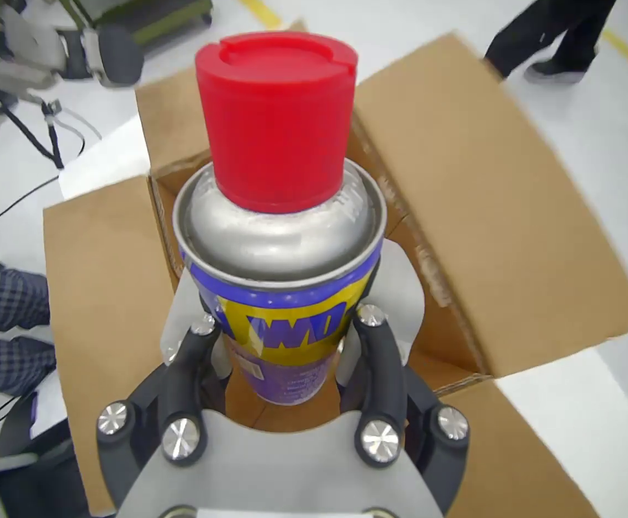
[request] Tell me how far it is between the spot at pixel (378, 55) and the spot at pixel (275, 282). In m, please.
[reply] 1.615 m
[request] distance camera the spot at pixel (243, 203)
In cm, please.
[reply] 6.9 cm
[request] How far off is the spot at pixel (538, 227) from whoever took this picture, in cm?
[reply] 20.7 cm
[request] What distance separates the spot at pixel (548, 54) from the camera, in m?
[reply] 1.257 m
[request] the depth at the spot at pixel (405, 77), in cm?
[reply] 25.6 cm
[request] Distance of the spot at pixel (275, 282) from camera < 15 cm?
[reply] Yes
